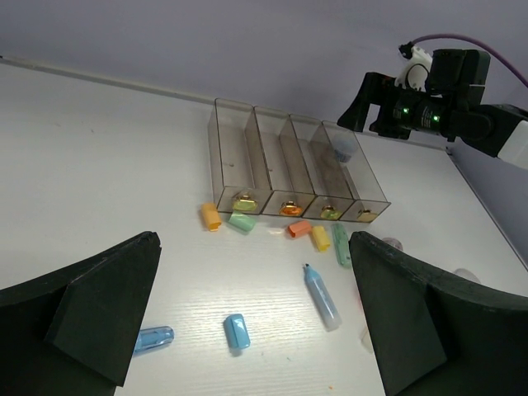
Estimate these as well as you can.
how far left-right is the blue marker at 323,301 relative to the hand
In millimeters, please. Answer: Roughly 91 millimeters to the right for the blue marker at 323,301.
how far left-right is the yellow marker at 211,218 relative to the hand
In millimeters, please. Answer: Roughly 77 millimeters to the left for the yellow marker at 211,218.
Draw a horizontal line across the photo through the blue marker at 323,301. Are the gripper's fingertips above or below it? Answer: In the photo, the gripper's fingertips are above the blue marker at 323,301.
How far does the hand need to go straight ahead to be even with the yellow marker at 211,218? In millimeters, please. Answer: I'd say 211 millimeters.
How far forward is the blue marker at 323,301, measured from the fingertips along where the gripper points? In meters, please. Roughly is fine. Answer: Around 0.11 meters to go.
